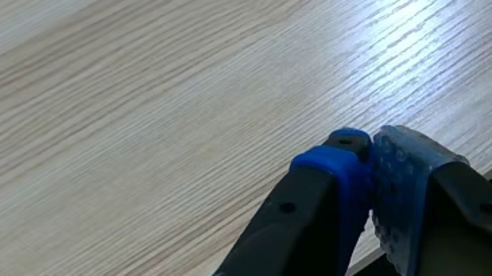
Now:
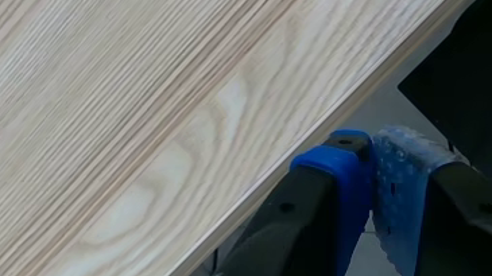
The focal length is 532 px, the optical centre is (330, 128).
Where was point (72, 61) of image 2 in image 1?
[35, 235]
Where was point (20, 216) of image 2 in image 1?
out of view
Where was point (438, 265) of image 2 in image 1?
on the gripper
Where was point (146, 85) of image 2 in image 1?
[98, 273]
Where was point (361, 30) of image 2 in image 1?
hidden
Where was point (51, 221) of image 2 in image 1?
out of view
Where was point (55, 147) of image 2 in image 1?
out of view
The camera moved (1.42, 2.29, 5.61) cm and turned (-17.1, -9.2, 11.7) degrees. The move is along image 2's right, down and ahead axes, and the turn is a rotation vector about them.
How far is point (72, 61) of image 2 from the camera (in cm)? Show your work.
Same point in image 1: (35, 235)
Lens distortion: small
Corrected for the turn = (35, 235) rotated by (17.1, 9.2, -11.7) degrees = (154, 118)
Disparity in x = 154 - 72 = 82 px
Pixels from centre = 154 - 330 = -176 px
Depth = (focal length · move right - pixels from centre · move ahead) / disparity = (532 · 1.42 - (-176) · 5.61) / 82 = (755.44 - (-987.36)) / 82 = 1742.8 / 82 = 21.3 cm
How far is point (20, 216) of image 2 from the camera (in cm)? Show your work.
Same point in image 1: out of view, so can't triangulate
Estimated depth ≈ 21.7 cm
